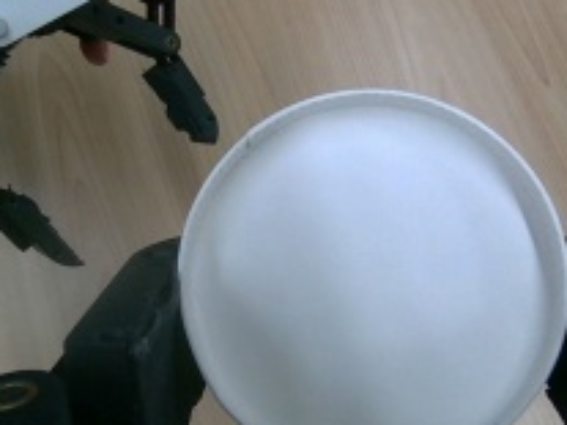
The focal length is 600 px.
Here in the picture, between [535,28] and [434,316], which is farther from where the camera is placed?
[535,28]

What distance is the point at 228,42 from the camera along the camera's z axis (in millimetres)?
376

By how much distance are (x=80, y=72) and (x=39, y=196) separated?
8.1 cm

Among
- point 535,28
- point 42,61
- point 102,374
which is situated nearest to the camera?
point 102,374

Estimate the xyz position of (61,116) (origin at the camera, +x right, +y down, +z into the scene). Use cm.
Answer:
(-13.5, -5.8, 37.6)

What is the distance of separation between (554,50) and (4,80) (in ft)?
1.108

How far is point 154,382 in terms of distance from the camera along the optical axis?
0.240 feet

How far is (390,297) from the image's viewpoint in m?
0.082

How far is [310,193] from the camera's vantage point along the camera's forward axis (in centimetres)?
8.5

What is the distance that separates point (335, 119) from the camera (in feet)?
0.284

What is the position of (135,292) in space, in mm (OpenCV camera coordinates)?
(-19, 11, 79)

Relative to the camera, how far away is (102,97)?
37.6 cm

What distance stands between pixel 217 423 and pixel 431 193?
0.271m

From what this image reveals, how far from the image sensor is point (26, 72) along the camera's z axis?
0.386 m

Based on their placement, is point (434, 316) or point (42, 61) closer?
point (434, 316)

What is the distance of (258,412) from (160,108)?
0.312 m

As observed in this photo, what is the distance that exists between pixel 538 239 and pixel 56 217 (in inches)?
12.87

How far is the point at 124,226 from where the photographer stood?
0.355 metres

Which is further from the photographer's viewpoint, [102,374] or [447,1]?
[447,1]

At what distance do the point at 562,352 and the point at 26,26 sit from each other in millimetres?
165

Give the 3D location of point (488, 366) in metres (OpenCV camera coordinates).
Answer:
(0.028, 0.021, 0.079)

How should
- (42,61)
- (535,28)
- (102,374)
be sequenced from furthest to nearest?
1. (42,61)
2. (535,28)
3. (102,374)

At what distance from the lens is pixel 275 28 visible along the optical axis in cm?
37.5
